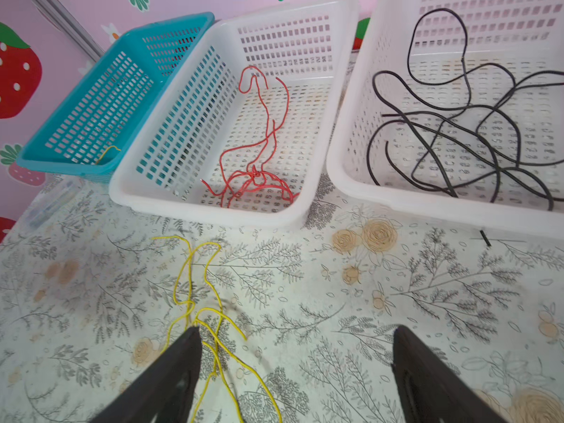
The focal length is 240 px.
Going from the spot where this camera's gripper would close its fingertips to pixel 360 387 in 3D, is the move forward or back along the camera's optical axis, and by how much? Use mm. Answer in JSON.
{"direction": "forward", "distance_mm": 125}

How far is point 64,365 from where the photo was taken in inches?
13.47

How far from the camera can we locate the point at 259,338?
0.271 meters

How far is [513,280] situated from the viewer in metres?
0.213

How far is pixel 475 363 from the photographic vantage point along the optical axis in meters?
0.199

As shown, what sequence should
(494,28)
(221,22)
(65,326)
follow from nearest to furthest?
(494,28) < (65,326) < (221,22)

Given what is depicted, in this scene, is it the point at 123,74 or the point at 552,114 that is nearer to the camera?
the point at 552,114

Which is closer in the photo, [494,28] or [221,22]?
[494,28]

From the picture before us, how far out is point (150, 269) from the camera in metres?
0.365

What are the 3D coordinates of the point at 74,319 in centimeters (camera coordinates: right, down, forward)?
(-30.1, 14.7, 37.1)

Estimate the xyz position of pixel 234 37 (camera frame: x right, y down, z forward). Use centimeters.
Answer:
(-8.4, -29.2, 42.2)

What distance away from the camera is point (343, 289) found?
26.1 cm

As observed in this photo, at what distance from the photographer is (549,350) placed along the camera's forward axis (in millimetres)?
186

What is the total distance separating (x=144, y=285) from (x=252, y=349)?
7.47 inches

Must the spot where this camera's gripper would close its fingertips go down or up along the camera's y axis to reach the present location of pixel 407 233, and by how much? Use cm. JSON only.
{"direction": "up", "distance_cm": 2.4}

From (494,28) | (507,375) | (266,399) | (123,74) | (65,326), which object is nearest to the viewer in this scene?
(507,375)

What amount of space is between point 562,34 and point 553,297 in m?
0.322

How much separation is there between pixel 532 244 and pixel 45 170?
62.5 centimetres

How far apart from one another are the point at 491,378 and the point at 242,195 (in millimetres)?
328

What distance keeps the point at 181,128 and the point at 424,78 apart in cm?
37.9

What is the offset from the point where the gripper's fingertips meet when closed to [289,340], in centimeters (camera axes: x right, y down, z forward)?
(0.4, 8.2, 16.3)

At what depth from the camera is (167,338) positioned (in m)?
0.308

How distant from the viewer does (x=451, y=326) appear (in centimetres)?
21.5

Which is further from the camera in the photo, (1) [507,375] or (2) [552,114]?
(2) [552,114]

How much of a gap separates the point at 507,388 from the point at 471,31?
41.3 centimetres

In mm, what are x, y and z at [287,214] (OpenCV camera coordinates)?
(5, 2, 201)

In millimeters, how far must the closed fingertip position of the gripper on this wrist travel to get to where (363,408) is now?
181
